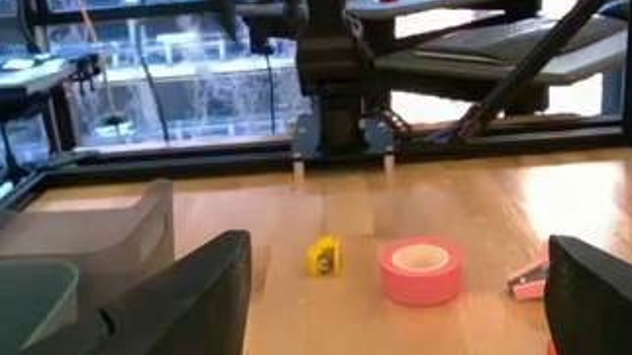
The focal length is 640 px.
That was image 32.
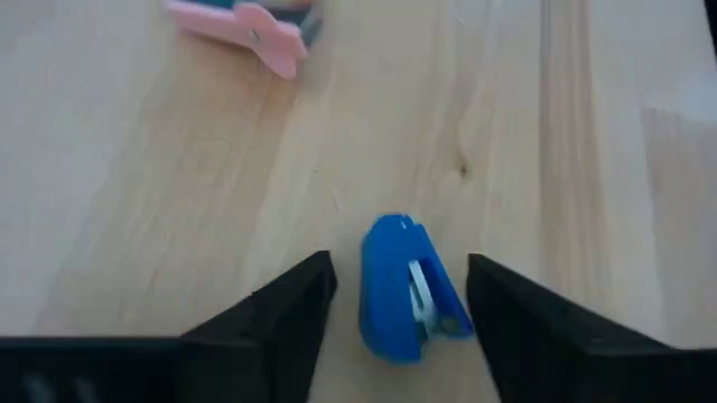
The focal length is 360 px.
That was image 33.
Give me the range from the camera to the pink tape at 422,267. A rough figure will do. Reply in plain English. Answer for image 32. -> It's roughly 488 millimetres from the lens.
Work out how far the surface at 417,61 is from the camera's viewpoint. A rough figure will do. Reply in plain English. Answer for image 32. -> 1016 millimetres or so.
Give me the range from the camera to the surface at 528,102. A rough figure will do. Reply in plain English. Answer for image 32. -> It's about 838 millimetres away.
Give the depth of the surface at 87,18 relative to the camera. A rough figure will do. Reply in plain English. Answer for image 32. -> It's 3436 millimetres away.
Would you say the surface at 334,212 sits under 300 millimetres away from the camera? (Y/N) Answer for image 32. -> N
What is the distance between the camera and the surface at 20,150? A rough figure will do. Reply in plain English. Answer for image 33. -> The surface at 20,150 sits about 84 millimetres away.
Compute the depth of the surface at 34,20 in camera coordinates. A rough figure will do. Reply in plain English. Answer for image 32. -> Looks like 3452 millimetres.
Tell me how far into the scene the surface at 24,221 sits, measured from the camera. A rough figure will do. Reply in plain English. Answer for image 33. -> Somewhere near 79 millimetres.
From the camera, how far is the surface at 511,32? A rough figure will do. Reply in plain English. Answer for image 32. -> 1080 millimetres or so.
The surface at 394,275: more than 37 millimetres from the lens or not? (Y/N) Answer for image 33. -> Y
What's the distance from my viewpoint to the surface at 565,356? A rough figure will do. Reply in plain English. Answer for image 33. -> Approximately 61 millimetres.
